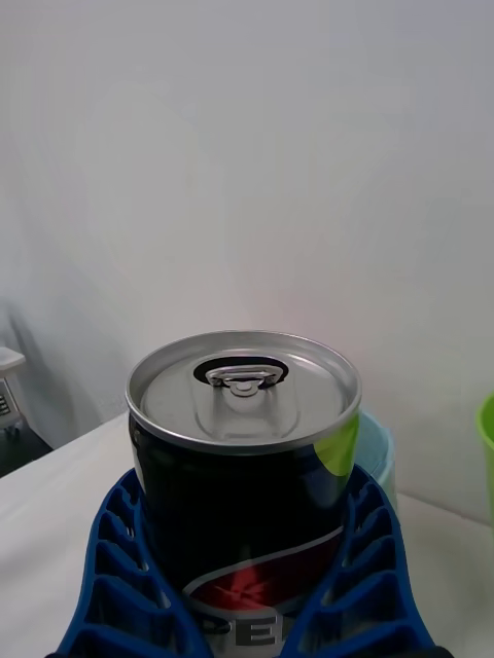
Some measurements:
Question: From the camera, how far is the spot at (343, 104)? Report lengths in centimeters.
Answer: 42.2 cm

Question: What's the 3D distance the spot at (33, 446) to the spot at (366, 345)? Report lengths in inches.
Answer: 123.5 in

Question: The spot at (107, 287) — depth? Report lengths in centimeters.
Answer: 104.2 cm

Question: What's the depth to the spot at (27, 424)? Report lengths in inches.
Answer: 126.7 in

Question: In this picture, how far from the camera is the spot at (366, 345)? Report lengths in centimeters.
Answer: 51.7 cm

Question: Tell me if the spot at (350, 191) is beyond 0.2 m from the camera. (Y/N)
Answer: Y

